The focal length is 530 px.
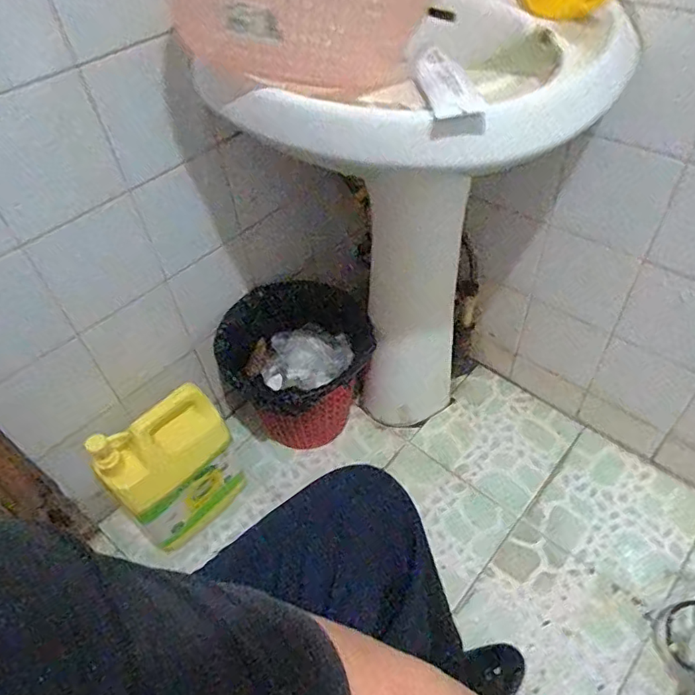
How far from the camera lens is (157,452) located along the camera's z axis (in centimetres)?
79.6

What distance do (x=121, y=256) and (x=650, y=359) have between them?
2.749 feet

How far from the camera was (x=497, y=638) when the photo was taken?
2.631ft

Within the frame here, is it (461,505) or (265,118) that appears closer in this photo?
(265,118)

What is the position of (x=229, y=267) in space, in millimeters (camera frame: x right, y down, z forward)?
(-203, -137, 938)

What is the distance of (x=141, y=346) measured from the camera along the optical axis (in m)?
0.874

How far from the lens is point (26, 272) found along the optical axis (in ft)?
2.270

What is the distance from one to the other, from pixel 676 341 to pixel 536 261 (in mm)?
252

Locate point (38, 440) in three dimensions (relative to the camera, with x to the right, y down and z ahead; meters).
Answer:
(-0.467, 0.142, 0.811)

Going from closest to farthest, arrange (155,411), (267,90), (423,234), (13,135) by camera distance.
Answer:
1. (267,90)
2. (13,135)
3. (155,411)
4. (423,234)

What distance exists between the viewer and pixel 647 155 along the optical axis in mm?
688

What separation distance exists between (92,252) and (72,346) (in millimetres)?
144

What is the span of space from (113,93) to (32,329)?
32.7 cm

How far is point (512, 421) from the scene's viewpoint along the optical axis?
1052mm

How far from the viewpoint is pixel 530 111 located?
478 mm

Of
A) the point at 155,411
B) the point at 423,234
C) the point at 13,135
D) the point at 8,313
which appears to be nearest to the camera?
the point at 13,135

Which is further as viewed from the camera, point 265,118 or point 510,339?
point 510,339

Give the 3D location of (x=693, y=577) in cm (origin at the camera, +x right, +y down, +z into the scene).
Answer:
(55.1, 36.6, 81.5)

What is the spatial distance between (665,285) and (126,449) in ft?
2.690

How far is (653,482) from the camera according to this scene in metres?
0.932

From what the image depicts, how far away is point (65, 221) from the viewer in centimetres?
70.2

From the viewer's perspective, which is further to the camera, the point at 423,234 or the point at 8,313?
the point at 423,234

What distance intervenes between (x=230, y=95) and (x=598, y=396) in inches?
31.37
